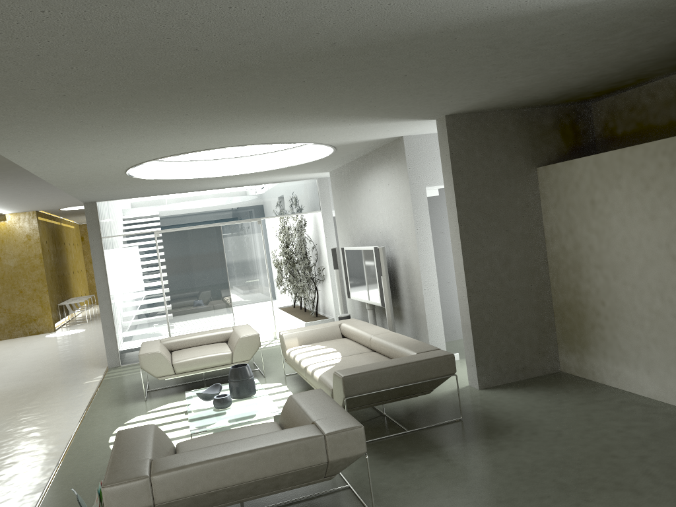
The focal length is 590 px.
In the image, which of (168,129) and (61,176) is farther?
(61,176)

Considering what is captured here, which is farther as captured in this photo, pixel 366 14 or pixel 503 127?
pixel 503 127

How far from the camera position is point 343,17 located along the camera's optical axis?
2.67 metres

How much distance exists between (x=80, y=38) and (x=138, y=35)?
9.5 inches

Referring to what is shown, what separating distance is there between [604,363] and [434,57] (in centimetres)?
342

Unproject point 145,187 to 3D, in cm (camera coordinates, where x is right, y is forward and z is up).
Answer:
(-277, 842, 94)

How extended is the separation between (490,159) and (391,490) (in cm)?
336

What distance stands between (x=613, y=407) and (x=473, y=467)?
5.10 feet

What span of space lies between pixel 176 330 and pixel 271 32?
25.5 feet

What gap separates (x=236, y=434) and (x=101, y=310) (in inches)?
246

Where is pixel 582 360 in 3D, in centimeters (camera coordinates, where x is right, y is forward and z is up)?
(237, 567, -104)

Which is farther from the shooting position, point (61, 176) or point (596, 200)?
point (61, 176)

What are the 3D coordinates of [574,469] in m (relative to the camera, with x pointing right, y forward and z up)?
(1.54, 3.81, -1.40)

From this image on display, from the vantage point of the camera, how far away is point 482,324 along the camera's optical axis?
18.9ft

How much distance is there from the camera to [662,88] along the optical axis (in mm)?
5254

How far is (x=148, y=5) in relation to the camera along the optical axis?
2261 mm

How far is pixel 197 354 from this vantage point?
7.35 m

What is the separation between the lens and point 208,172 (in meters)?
8.09

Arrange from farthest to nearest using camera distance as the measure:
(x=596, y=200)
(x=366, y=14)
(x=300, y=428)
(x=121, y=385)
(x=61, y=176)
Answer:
1. (x=121, y=385)
2. (x=61, y=176)
3. (x=596, y=200)
4. (x=300, y=428)
5. (x=366, y=14)

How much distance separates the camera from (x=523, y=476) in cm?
380

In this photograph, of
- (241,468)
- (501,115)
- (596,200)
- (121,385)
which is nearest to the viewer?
(241,468)

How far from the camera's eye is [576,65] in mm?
4265

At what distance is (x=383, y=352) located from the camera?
5.84 metres
